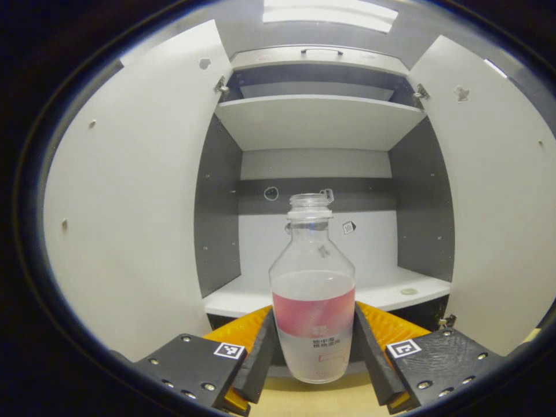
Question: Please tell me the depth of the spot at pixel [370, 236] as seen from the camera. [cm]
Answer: 52.7 centimeters

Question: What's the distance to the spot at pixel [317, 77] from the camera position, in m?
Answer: 0.394 meters

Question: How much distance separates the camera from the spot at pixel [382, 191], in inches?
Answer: 21.4 inches

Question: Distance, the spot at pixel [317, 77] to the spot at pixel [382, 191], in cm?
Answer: 46.7 centimeters

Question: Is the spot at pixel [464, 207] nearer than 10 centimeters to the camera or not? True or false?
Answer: false

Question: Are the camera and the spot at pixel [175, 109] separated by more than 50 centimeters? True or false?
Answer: false

